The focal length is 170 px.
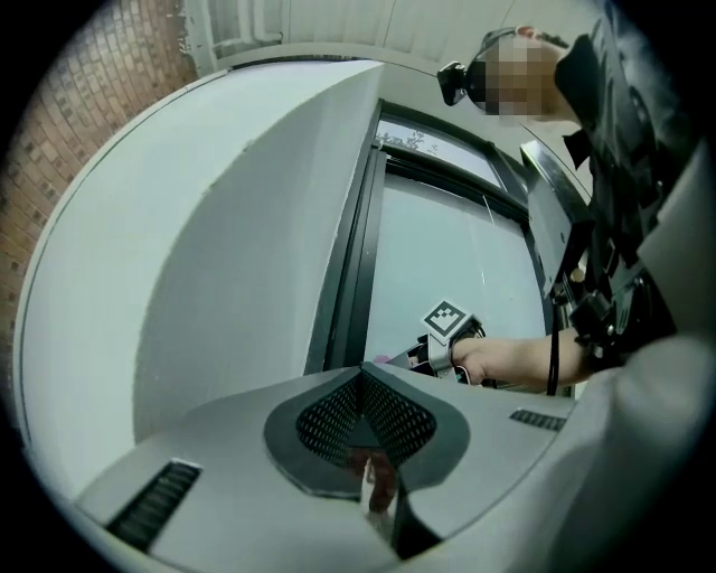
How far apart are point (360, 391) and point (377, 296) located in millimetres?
320

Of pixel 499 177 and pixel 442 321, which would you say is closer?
pixel 442 321

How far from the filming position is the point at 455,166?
21.10 inches

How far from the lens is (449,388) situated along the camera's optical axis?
7.2cm

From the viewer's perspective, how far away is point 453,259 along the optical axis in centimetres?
49.5

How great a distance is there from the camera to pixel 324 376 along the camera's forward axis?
0.293 ft

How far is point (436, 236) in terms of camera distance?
0.52 metres

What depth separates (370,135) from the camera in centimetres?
53.8

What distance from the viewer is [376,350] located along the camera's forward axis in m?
0.36

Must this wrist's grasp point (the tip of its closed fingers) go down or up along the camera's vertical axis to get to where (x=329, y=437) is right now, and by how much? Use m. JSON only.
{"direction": "down", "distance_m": 0.027}

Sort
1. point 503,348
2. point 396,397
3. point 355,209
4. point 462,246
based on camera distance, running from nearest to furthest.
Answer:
point 396,397 → point 503,348 → point 355,209 → point 462,246

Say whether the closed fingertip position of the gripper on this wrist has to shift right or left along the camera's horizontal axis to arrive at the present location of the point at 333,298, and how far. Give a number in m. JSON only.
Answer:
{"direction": "left", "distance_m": 0.054}

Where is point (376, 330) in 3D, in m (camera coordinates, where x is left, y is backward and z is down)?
(-0.038, -0.380, 0.103)

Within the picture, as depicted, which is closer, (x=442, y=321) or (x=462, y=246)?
(x=442, y=321)

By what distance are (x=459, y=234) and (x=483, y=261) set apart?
5.13 inches

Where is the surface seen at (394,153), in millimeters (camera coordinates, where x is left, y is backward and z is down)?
(-126, -516, -483)

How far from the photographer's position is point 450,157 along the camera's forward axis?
84.0cm

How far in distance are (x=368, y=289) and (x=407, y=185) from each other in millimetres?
508

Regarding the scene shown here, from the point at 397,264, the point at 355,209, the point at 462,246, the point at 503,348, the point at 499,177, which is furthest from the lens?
the point at 499,177

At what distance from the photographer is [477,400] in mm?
59

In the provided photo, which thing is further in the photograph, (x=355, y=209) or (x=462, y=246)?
(x=462, y=246)

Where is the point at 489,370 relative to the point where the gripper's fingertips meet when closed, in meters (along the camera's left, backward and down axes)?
(-0.192, -0.096, 0.078)

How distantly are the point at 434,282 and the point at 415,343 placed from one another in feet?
0.59

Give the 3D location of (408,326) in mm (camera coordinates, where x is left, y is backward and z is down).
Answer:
(-120, -396, 98)

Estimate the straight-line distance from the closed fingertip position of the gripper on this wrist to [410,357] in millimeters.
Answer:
196

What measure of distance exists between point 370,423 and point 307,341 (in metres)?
0.20

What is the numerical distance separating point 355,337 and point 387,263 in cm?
23.3
